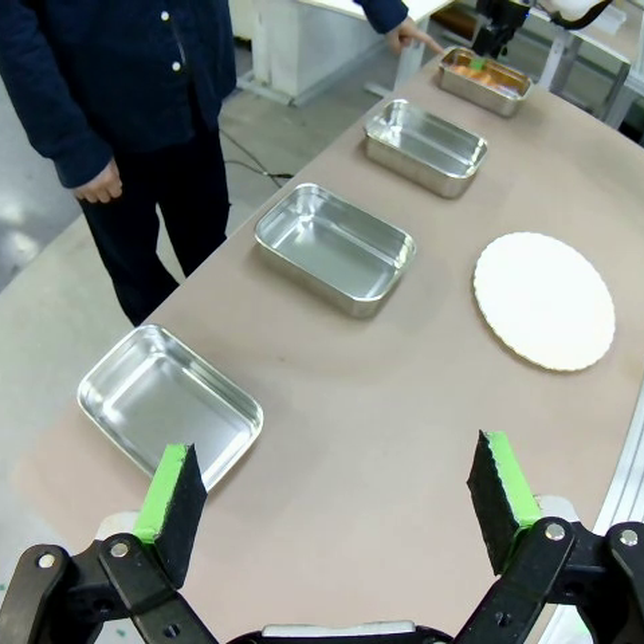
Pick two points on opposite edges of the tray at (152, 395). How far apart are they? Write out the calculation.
Physical size ~ 12.9 cm
Opposite edges: (129, 457), (207, 363)
Size in pixels = sqrt((207 - 129)**2 + (457 - 363)**2) = 122 px
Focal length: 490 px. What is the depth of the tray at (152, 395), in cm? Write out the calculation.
Depth = focal length * physical size / size in pixels = 490 * 12.9 / 122 = 51.8 cm
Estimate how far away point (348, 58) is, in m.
2.31
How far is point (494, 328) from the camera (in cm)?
58.3
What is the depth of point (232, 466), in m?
0.51
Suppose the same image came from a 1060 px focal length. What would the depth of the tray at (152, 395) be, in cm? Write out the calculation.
Depth = focal length * physical size / size in pixels = 1060 * 12.9 / 122 = 112.1 cm
